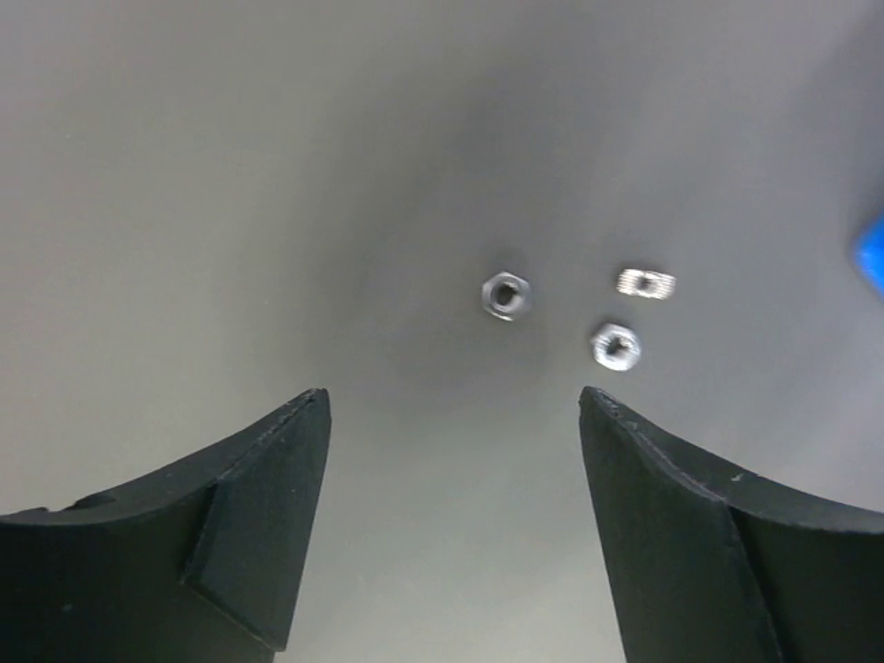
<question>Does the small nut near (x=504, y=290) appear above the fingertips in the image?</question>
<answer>yes</answer>
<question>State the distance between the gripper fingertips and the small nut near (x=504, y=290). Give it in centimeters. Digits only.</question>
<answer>4.1</answer>
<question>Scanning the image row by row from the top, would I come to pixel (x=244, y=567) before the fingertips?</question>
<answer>no</answer>
